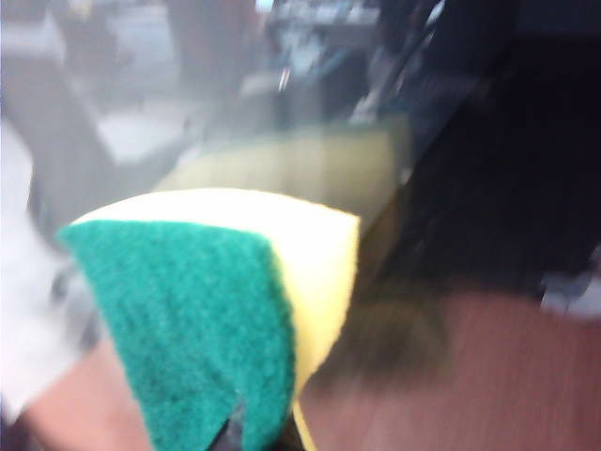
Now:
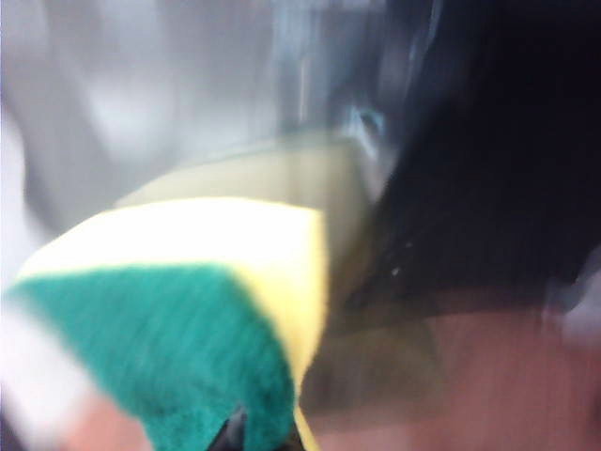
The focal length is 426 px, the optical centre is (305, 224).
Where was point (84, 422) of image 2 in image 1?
[62, 392]
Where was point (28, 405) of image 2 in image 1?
[9, 374]
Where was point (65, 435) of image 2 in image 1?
[42, 403]
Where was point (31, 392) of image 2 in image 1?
[13, 361]
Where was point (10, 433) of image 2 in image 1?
out of view
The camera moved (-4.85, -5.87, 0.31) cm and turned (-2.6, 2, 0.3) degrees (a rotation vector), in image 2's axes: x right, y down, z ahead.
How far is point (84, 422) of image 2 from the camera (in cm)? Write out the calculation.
Match in image 1: (62, 392)
Lens distortion: small
With the camera's turn undone = (62, 392) rotated by (2.6, -2, -0.3) degrees = (47, 375)
Shift in y = 375 - 422 = -47 px
Pixels from centre = 375 - 224 = 151 px
Depth = (focal length * move down - pixels from centre * move ahead) / shift = (426 * (-5.87) - 151 * 0.31) / (-47) = (-2500.62 - 46.81) / (-47) = -2547.43 / (-47) = 54.2 cm
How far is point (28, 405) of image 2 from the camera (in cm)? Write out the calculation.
Match in image 1: (9, 374)
Lens distortion: small
With the camera's turn undone = (9, 374) rotated by (2.6, -2, -0.3) degrees = (-8, 358)
Shift in y = 358 - 405 = -47 px
Pixels from centre = 358 - 224 = 134 px
Depth = (focal length * move down - pixels from centre * move ahead) / shift = (426 * (-5.87) - 134 * 0.31) / (-47) = (-2500.62 - 41.54) / (-47) = -2542.16 / (-47) = 54.1 cm
